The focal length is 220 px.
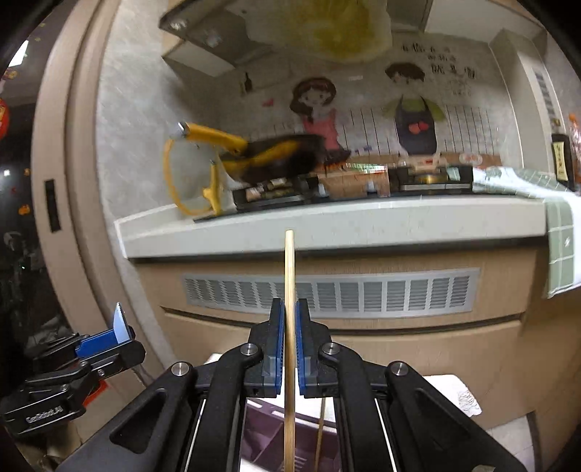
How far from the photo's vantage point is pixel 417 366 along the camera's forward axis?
13.23 inches

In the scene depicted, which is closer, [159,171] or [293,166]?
[293,166]

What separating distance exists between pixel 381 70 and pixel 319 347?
965mm

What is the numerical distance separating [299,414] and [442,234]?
0.300 m

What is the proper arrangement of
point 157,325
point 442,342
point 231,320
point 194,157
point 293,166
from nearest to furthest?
point 442,342 → point 231,320 → point 293,166 → point 157,325 → point 194,157

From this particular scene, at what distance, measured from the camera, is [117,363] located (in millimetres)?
98

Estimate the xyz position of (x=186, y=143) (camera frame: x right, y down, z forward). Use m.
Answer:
(-0.346, -0.343, 0.634)

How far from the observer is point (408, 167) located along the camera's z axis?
1.475ft

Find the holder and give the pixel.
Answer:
(264,436)

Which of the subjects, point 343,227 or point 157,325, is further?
point 157,325

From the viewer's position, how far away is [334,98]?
0.723 meters

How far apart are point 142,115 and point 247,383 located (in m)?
0.799

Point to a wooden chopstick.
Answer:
(289, 290)

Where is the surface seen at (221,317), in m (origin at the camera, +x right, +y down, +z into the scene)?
(-0.150, 0.156, 0.458)

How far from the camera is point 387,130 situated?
0.699 meters

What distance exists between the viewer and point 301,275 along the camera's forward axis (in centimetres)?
36.0

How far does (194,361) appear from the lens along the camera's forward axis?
58.1 cm

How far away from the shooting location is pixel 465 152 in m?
0.604

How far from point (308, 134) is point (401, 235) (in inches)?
13.74
